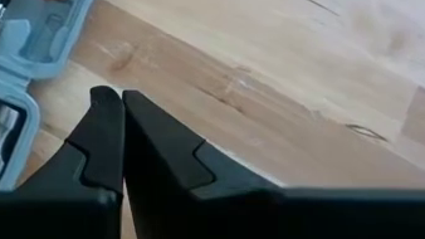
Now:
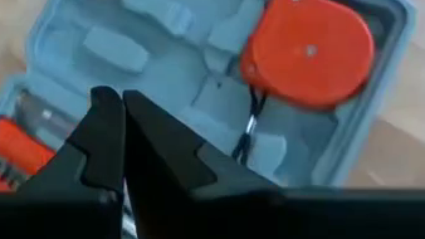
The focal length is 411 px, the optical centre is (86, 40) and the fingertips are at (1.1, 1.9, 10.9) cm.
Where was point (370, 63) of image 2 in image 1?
out of view
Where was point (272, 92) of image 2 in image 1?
out of view
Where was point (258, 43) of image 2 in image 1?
out of view
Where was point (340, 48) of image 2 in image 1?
out of view
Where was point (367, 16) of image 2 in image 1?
out of view
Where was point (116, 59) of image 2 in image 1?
out of view
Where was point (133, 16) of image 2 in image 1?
out of view
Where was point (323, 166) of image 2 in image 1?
[58, 42]
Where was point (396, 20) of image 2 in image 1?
out of view
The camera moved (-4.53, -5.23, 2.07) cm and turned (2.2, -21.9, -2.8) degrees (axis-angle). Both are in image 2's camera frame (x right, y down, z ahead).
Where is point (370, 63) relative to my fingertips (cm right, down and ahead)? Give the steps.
Same point in image 1: out of view, so can't triangulate
Depth ≈ 20.0 cm
Right of the camera ≈ 14.0 cm
Down from the camera ≈ 1.1 cm
Offset = (right, down, depth) − fingertips = (14.0, 1.1, 20.0) − (1.1, 1.9, 10.9) = (12.9, -0.8, 9.1) cm
If I closed now, would that point be between the fingertips? no
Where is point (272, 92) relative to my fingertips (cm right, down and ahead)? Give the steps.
Same point in image 1: out of view, so can't triangulate
Depth ≈ 21.6 cm
Right of the camera = (x − centre x) × depth ÷ focal length = (272 − 86) × 21.6 ÷ 411 = 9.8 cm
Down from the camera = (y − centre y) × depth ÷ focal length = (92 − 40) × 21.6 ÷ 411 = 2.7 cm
Offset = (right, down, depth) − fingertips = (9.8, 2.7, 21.6) − (1.1, 1.9, 10.9) = (8.7, 0.8, 10.7) cm
If I closed now, would that point be between the fingertips? no
